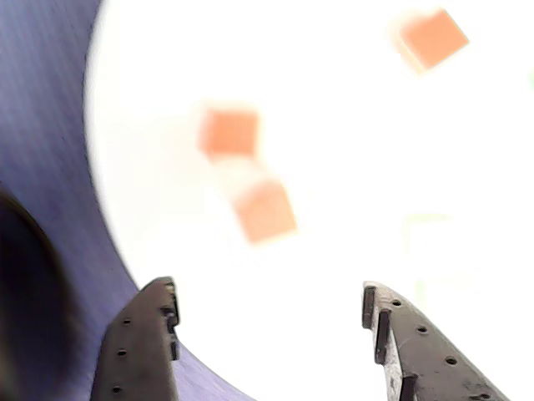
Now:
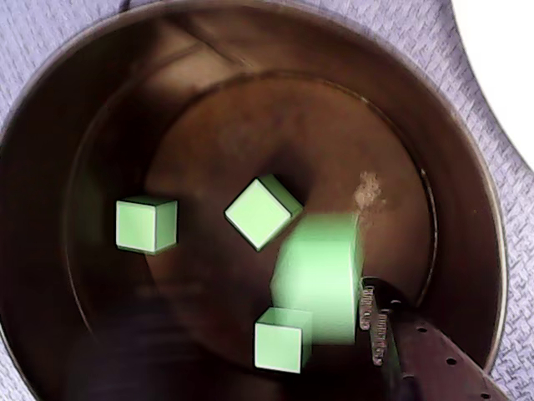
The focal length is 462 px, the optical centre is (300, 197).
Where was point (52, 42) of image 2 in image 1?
out of view
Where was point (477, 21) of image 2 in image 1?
[118, 123]
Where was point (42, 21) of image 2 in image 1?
out of view
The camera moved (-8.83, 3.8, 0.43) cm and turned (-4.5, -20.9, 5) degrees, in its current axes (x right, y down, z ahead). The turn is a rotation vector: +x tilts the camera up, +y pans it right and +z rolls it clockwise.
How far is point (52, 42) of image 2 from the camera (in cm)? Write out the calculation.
Match in image 1: out of view, so can't triangulate
Depth by eye ≈ 25.8 cm
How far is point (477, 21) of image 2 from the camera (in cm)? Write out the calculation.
Match in image 1: (118, 123)
Lens distortion: too large to triangulate
Depth by eye ≈ 17.2 cm
